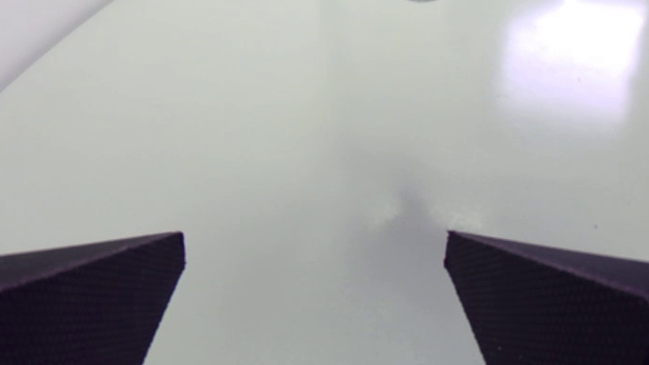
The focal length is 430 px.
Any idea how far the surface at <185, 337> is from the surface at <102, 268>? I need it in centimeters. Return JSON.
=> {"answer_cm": 17.4}
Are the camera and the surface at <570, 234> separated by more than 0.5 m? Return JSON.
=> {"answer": false}
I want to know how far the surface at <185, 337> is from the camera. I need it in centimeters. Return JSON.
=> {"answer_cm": 22.3}
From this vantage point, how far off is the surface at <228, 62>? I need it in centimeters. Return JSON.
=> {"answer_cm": 41.3}
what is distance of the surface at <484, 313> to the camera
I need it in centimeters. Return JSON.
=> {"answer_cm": 9.4}
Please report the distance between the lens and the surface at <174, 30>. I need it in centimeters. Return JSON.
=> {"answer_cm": 48.4}
